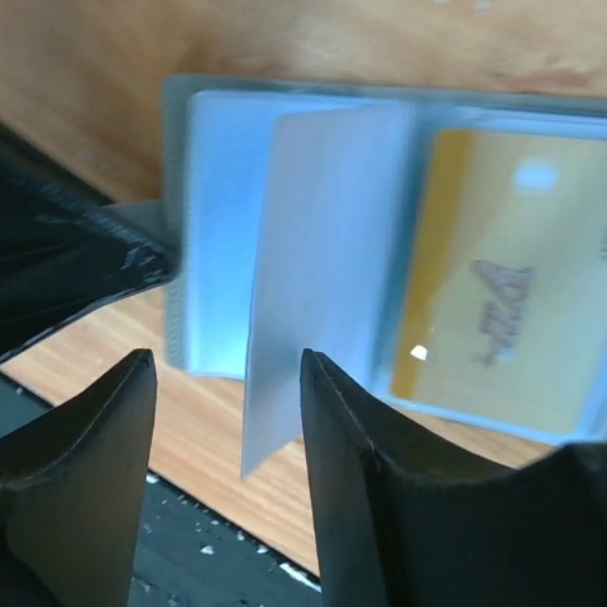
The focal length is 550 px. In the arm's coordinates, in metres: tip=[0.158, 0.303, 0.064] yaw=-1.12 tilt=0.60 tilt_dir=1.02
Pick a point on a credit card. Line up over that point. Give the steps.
Credit card: pixel (520, 282)
Spot straight below the gripper: (246, 315)
Gap right in the image ≈ 0.078 m
Gap up in the image ≈ 0.019 m
Image right, in the arm's axes = (cos(yaw), sin(yaw)) = (cos(-1.12), sin(-1.12)) = (0.436, -0.900)
Image up, in the arm's axes = (-sin(yaw), cos(yaw)) = (0.900, 0.436)
Move = gap right × image right + gap up × image up = 0.078 × (0.436, -0.900) + 0.019 × (0.900, 0.436) = (0.051, -0.062) m
Goal = tip + move = (0.158, 0.303) + (0.051, -0.062) = (0.209, 0.241) m
Length of the move = √(0.051² + (-0.062)²) = 0.080 m
Lined up before the move (within 0.02 m)? 0.080 ≥ 0.02, so no
